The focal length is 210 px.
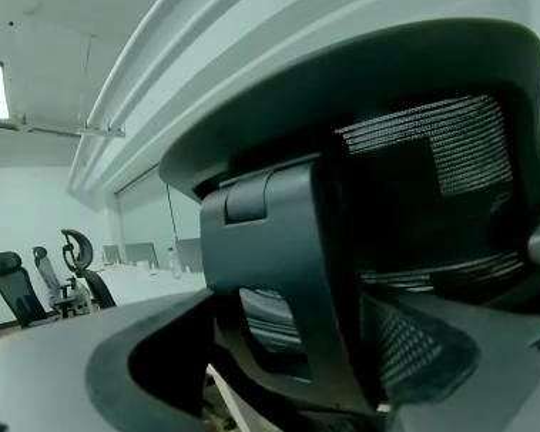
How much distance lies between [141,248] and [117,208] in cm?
173.0

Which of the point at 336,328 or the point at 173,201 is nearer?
the point at 336,328

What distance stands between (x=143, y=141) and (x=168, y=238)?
100.8 cm

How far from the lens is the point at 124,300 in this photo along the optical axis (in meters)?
1.151

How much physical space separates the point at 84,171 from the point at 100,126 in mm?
1481

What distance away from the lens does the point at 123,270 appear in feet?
6.921

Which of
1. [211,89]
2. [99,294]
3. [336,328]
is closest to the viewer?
[336,328]

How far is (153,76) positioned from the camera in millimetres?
1006

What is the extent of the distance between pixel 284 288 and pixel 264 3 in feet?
3.925

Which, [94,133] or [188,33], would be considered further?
[94,133]

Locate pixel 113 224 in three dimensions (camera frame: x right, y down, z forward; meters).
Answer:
(-2.432, 0.203, 3.009)

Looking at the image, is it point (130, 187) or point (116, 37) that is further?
point (130, 187)

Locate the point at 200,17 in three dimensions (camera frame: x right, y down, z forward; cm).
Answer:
(-32.6, -84.3, 67.9)

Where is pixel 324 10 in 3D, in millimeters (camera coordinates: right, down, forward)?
(234, -916, 682)

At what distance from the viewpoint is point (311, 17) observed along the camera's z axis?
2.381 ft

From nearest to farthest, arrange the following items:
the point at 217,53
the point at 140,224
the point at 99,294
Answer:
1. the point at 99,294
2. the point at 217,53
3. the point at 140,224

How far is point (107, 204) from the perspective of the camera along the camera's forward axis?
2976 millimetres

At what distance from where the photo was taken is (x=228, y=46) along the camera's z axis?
889mm

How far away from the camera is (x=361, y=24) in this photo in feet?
2.153

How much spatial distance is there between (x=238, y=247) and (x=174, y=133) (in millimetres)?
1796

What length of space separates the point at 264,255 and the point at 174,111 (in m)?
1.681

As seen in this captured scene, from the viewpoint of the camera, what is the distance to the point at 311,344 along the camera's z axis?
0.092m

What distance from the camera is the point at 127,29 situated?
1.467m
